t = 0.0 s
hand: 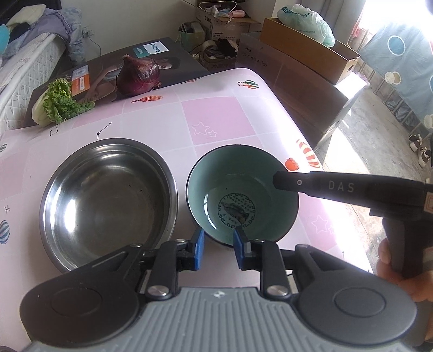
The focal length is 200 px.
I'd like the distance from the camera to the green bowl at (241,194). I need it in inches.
about 7.5 inches

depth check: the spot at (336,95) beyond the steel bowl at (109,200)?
yes

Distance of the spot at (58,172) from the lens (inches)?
about 6.9 inches

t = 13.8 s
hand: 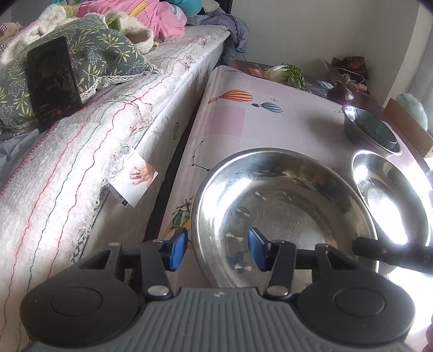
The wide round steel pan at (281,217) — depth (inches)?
about 7.4 inches

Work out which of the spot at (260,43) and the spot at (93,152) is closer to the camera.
the spot at (93,152)

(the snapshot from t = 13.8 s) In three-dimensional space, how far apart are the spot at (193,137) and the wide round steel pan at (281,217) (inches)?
about 7.2 inches

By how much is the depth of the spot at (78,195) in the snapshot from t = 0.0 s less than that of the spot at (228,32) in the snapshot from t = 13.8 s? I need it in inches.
34.4 inches

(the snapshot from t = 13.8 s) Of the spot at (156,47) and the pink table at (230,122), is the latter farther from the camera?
no

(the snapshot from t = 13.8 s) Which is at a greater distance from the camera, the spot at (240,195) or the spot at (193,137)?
the spot at (193,137)

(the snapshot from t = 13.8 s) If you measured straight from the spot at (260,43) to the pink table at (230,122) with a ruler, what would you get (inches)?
about 63.9 inches

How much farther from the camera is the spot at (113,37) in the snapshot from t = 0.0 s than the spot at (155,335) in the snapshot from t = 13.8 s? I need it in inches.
40.2 inches

